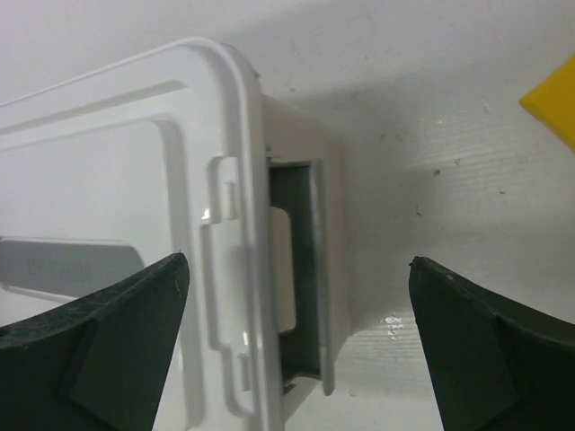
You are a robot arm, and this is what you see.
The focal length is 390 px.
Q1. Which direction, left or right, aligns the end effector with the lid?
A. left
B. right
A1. A

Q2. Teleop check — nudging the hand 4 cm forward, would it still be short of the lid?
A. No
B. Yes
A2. B

